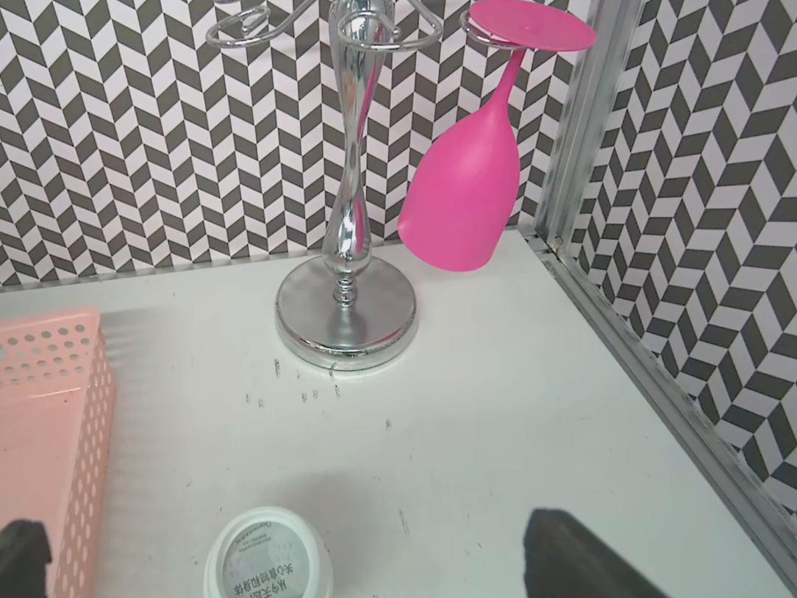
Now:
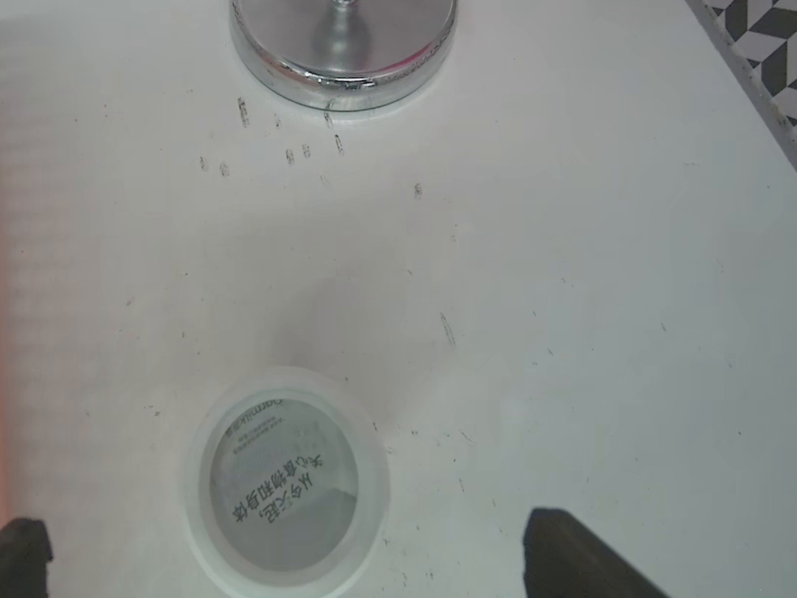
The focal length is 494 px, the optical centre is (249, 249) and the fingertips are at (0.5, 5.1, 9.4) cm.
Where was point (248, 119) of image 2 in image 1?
[279, 372]
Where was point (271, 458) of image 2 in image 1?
[261, 563]
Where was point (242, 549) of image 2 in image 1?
out of view
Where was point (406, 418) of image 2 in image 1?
[369, 584]
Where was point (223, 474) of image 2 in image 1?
[230, 564]
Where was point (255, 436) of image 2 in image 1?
[253, 544]
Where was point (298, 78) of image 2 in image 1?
[313, 349]
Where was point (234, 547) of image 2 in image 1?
out of view
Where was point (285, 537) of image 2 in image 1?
out of view
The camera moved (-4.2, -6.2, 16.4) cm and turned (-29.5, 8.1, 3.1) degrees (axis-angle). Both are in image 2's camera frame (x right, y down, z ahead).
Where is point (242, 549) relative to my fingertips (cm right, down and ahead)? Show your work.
Same point in image 1: out of view, so can't triangulate
Estimated depth: about 16.0 cm
Right of the camera: about -0.3 cm
Down from the camera: about 9.1 cm
From the fingertips = (right, down, depth) - fingertips = (-0.3, 9.1, 16.0) - (0.5, 5.1, 9.4) = (-0.8, 4.0, 6.6) cm
Is that point where the fingertips would close? no
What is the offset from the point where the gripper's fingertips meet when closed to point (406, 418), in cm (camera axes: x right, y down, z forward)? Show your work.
Same point in image 1: (369, 584)
Lens distortion: small, but non-square pixels can throw off triangulation
Estimated depth: about 24.2 cm
Right of the camera: about 7.6 cm
Down from the camera: about 7.7 cm
From the fingertips = (right, down, depth) - fingertips = (7.6, 7.7, 24.2) - (0.5, 5.1, 9.4) = (7.1, 2.6, 14.8) cm
Is that point where the fingertips would close? no
